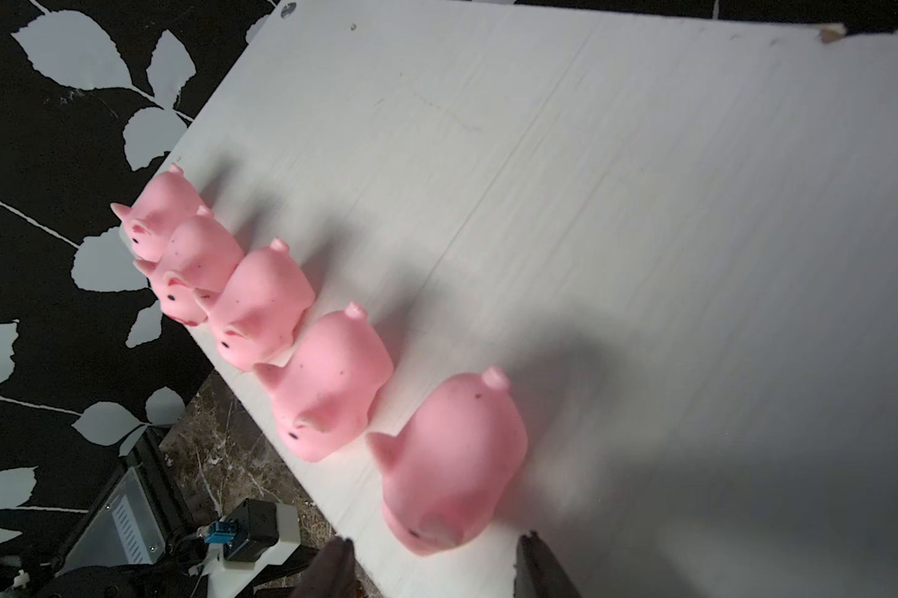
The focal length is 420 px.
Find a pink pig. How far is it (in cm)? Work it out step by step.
Location: (452, 461)
Opposite edges: (383, 486), (526, 436)
Span in the image = sqrt((526 - 383)^2 + (486 - 436)^2) = 151 px
True span: about 3.8 cm
Depth = focal length * true span / span in the image = 420 * 3.8 / 151 = 10.6 cm
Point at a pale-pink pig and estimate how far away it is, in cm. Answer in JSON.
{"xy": [169, 202], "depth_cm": 21.5}
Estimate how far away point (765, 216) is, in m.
0.109
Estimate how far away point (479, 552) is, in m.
0.112
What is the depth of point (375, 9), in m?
0.231
